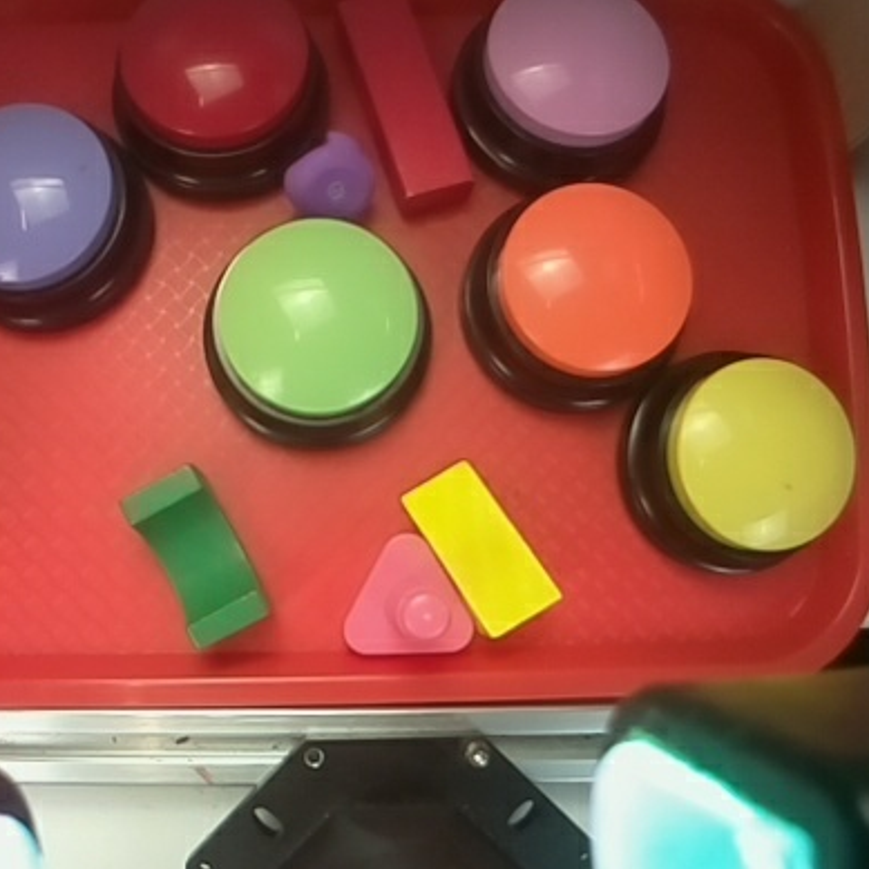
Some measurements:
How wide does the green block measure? 28 millimetres
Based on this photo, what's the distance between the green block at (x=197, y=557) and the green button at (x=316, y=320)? 92 millimetres
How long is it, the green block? 59 millimetres
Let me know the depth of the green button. 254 millimetres
